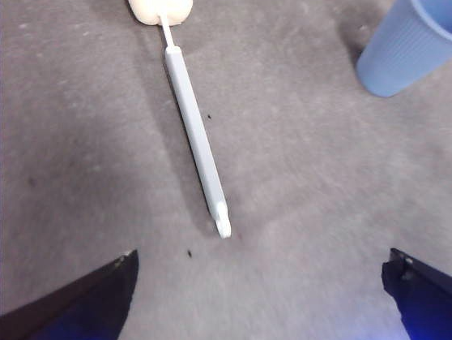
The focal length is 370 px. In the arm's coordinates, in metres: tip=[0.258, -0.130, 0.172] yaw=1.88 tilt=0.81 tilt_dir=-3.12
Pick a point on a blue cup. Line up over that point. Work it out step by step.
Blue cup: at (428, 27)
Spot straight below the gripper: (203, 306)
Offset right in the picture ≈ 0.154 m
Offset up in the picture ≈ 0.208 m
Picture right, in the arm's axes = (cos(yaw), sin(yaw)) = (cos(1.88), sin(1.88)) = (-0.304, 0.953)
Picture up, in the arm's axes = (-sin(yaw), cos(yaw)) = (-0.953, -0.304)
Move = offset right × picture right + offset up × picture up = 0.154 × (-0.304, 0.953) + 0.208 × (-0.953, -0.304) = (-0.245, 0.084) m
Target = tip + move = (0.258, -0.130) + (-0.245, 0.084) = (0.013, -0.046) m
Distance to move = √((-0.245)² + 0.084²) = 0.259 m
Already lined up (within 0.02 m)? 0.259 ≥ 0.02, so no
